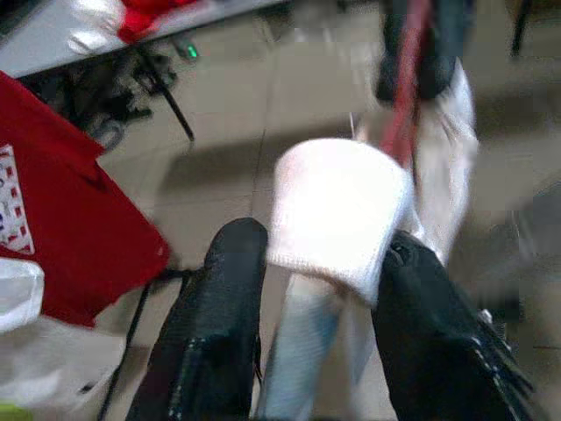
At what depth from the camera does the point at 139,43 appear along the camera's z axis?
63.3 centimetres

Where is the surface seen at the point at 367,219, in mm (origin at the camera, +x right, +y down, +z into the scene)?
(18, 2, 79)

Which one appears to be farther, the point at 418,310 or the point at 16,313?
the point at 16,313

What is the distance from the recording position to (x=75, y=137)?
0.70 meters

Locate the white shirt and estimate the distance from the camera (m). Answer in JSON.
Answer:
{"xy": [337, 206], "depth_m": 0.081}

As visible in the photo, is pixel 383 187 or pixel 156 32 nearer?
pixel 383 187

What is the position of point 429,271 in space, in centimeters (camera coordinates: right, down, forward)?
(2.8, 1.2, 7.0)

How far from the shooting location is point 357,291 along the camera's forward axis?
2.94 inches

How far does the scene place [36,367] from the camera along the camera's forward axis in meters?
0.69

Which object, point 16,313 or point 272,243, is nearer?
point 272,243

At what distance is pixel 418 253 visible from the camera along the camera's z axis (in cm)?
7.4

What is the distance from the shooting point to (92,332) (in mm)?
752

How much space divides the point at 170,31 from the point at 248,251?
2.172 ft

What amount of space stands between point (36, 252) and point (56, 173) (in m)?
0.18

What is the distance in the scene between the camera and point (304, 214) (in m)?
0.08

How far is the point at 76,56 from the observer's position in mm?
660

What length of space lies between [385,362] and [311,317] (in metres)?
0.02

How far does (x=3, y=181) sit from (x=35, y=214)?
87mm
